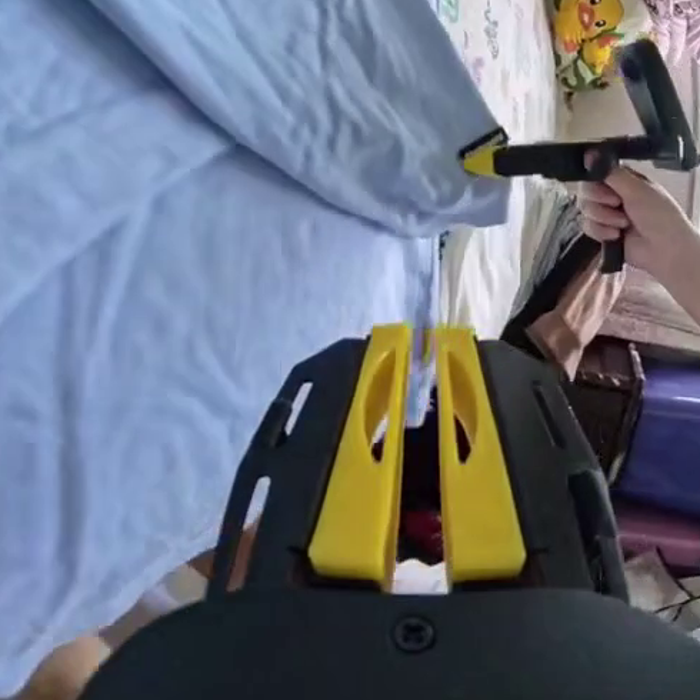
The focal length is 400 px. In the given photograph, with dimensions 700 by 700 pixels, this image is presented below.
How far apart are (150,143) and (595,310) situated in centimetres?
89.3

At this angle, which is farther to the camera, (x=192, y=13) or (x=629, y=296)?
(x=629, y=296)

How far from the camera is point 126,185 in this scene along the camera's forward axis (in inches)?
5.50

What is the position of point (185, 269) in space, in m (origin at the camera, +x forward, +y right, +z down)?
(0.176, -0.077, -0.035)

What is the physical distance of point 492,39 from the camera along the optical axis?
45.8cm

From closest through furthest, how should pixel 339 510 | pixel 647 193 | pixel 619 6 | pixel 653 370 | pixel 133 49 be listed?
pixel 339 510 < pixel 133 49 < pixel 647 193 < pixel 619 6 < pixel 653 370

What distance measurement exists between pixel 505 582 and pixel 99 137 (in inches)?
7.11

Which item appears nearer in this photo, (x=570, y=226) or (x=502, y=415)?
(x=502, y=415)

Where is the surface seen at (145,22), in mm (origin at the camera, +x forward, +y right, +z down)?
(111, -85, -119)

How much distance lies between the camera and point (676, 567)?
800 millimetres

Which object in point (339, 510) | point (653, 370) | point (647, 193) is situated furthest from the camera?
point (653, 370)

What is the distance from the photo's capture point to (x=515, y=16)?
1.731 ft

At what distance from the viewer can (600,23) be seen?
691mm

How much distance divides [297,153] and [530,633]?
23.1 centimetres

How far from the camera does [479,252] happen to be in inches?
19.71

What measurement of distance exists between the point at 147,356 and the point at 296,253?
4.25 inches

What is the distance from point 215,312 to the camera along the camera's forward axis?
0.195 metres

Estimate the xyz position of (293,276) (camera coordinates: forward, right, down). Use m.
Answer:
(0.238, -0.034, -0.043)

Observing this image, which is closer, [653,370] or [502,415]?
[502,415]

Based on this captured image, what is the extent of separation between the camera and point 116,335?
15.2 centimetres

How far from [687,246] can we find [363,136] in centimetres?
26.9

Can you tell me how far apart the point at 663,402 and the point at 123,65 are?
3.952 ft

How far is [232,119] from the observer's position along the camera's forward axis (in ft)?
0.540
